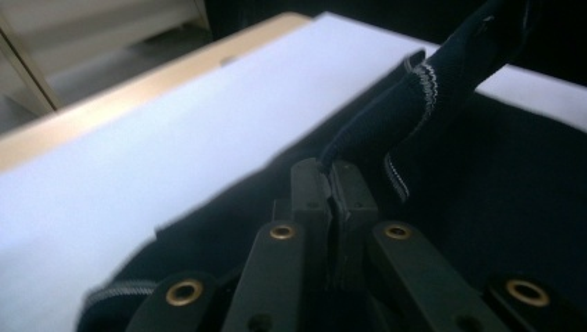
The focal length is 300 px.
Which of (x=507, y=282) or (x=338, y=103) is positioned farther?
(x=338, y=103)

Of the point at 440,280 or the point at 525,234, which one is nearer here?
the point at 440,280

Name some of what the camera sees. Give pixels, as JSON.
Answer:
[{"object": "navy fabric", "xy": [409, 111]}]

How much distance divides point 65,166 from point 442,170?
1.288 ft

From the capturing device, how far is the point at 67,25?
1215mm

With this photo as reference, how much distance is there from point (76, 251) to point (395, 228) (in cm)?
27.2

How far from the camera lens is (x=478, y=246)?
0.822ft

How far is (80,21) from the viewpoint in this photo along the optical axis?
1249 mm

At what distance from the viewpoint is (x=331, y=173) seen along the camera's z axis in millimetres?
116

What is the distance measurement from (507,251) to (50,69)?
160.1cm

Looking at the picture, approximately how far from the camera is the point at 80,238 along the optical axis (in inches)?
9.96

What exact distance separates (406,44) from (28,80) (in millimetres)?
1413

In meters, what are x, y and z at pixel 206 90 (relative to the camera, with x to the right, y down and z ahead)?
(-0.120, -0.104, 0.418)

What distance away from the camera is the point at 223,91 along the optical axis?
16.39 inches

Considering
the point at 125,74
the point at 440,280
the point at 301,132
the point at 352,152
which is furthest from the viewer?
the point at 125,74

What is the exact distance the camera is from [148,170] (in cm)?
31.0

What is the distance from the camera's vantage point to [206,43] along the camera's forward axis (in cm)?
199.9

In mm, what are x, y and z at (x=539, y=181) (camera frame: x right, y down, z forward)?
(246, 17, 296)
